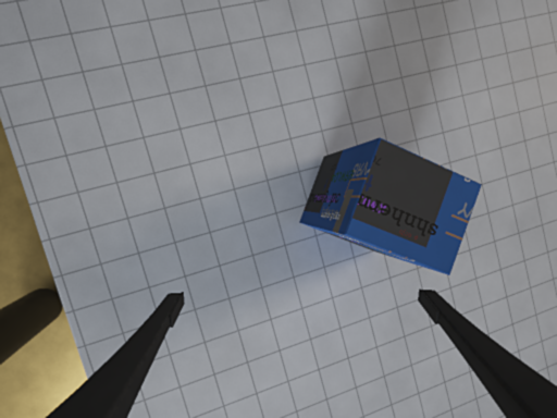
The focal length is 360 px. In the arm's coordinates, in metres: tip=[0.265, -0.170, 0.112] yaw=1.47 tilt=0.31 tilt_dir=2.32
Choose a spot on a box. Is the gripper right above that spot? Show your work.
Box: pixel (393, 204)
Where the gripper would land: (258, 252)
Error right in the image: about 0.063 m
Error up in the image: about 0.040 m
Image right, in the arm's axes = (cos(yaw), sin(yaw)) = (cos(1.47), sin(1.47)) = (0.101, 0.995)
Image up, in the arm's axes = (-sin(yaw), cos(yaw)) = (-0.995, 0.101)
Move = error right * image right + error up * image up = 0.063 * (0.101, 0.995) + 0.040 * (-0.995, 0.101) = (-0.033, 0.067) m
Target = tip + move = (0.265, -0.170) + (-0.033, 0.067) = (0.232, -0.103) m
Length of the move = sqrt((-0.033)^2 + 0.067^2) = 0.075 m
Lined up (within 0.02 m)? 0.075 >= 0.02, so no
